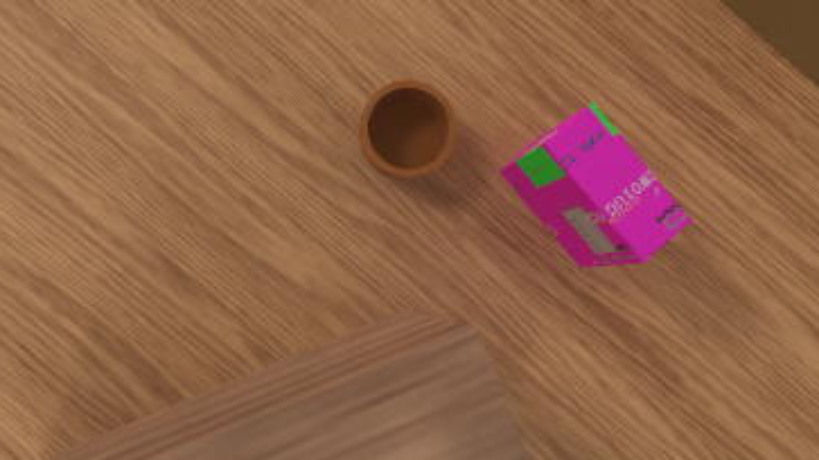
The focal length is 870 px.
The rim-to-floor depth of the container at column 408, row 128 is 0.03 meters.
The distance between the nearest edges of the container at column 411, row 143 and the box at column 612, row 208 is 0.03 meters.
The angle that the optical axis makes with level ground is 83 deg.
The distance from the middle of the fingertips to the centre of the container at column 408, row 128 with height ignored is 0.13 meters.
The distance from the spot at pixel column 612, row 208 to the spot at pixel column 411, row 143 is 0.12 meters.
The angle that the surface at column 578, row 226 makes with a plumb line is 0 deg.
